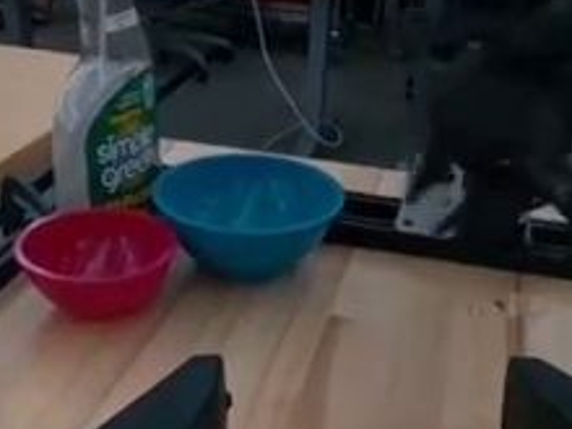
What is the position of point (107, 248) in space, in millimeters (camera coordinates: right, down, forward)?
(-138, 27, 659)

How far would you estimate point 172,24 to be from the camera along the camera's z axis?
3.83 meters

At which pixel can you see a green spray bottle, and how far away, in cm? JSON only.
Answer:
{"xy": [100, 92], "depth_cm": 65.7}

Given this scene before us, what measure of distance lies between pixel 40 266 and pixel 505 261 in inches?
15.07

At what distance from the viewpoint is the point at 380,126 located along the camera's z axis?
3.34 m

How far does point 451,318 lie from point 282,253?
0.460 feet

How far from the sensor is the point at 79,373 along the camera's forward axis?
56.5cm

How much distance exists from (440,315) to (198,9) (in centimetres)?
317.3

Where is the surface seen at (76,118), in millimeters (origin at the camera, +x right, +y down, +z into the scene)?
(-161, -74, 656)

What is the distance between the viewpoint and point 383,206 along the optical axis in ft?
2.59

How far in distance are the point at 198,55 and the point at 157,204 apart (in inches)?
123.86

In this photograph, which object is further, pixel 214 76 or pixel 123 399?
pixel 214 76

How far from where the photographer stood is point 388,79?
3877 mm

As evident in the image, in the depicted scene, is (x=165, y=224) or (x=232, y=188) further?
(x=232, y=188)

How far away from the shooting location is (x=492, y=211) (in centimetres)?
70.3

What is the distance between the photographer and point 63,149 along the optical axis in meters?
0.67

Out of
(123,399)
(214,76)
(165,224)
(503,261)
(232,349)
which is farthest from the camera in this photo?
(214,76)

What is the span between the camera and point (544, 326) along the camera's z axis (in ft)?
2.11
